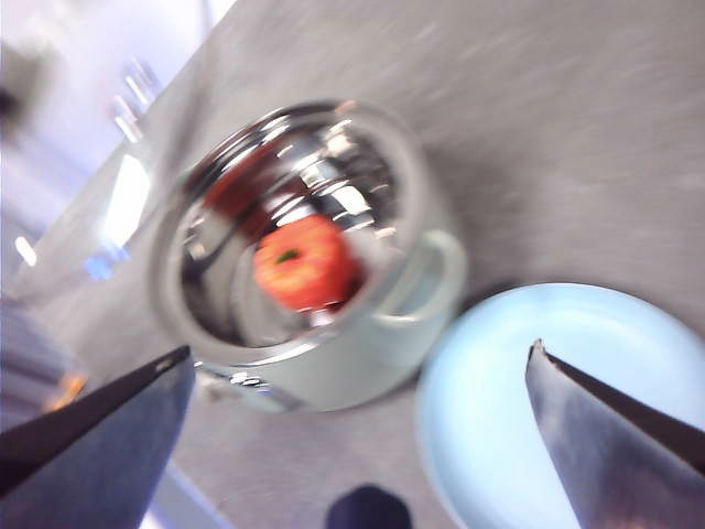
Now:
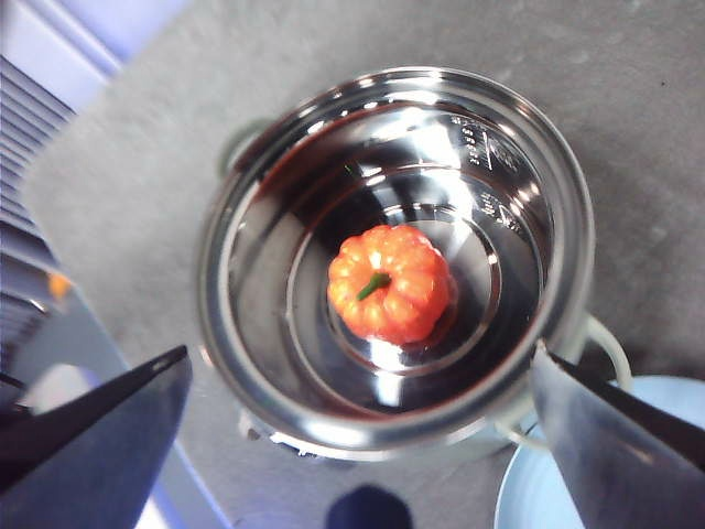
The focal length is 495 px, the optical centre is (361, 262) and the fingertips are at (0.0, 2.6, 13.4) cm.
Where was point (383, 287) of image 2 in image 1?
[296, 258]
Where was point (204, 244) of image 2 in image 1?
[160, 251]
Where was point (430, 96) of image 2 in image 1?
[311, 122]
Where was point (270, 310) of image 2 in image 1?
[223, 304]
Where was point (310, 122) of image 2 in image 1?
[231, 156]
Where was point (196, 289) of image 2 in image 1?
[153, 290]
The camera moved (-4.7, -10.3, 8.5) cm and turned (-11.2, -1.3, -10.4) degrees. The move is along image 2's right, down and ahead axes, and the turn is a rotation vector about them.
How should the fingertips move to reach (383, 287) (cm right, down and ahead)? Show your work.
Match in image 1: (296, 258)
Lens distortion: small
Corrected for the turn = (296, 258) rotated by (11.2, 1.3, 10.4) degrees = (317, 149)
Shift in y = 149 − 287 = -138 px
Pixels from centre = 149 − 262 = -113 px
Depth = (focal length × move down − pixels from centre × move ahead) ÷ shift = (495 × (-10.3) − (-113) × 8.5) ÷ (-138) = (-5098.5 − (-960.5)) ÷ (-138) = -4138 ÷ (-138) = 30.0 cm
Right of the camera = (x − centre x) × depth ÷ focal length = (383 − 361) × 30.0 ÷ 495 = 1.3 cm
Down from the camera = (y − centre y) × depth ÷ focal length = (287 − 262) × 30.0 ÷ 495 = 1.5 cm
From the fingertips = (right, down, depth) − fingertips = (1.3, 1.5, 30.0) − (0.0, 2.6, 13.4) = (1.3, -1.1, 16.6) cm
Between the fingers? no
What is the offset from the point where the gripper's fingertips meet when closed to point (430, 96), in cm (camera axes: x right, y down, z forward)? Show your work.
Match in image 1: (311, 122)
Lens distortion: small
Corrected for the turn = (311, 122) rotated by (11.2, 1.3, 10.4) degrees = (356, 4)
Shift in y = 4 − 96 = -92 px
Pixels from centre = 4 − 262 = -258 px
Depth = (focal length × move down − pixels from centre × move ahead) ÷ shift = (495 × (-10.3) − (-258) × 8.5) ÷ (-92) = (-5098.5 − (-2193)) ÷ (-92) = -2905.5 ÷ (-92) = 31.6 cm
Right of the camera = (x − centre x) × depth ÷ focal length = (430 − 361) × 31.6 ÷ 495 = 4.4 cm
Down from the camera = (y − centre y) × depth ÷ focal length = (96 − 262) × 31.6 ÷ 495 = -10.6 cm
From the fingertips = (right, down, depth) − fingertips = (4.4, -10.6, 31.6) − (0.0, 2.6, 13.4) = (4.4, -13.2, 18.2) cm
Between the fingers? no
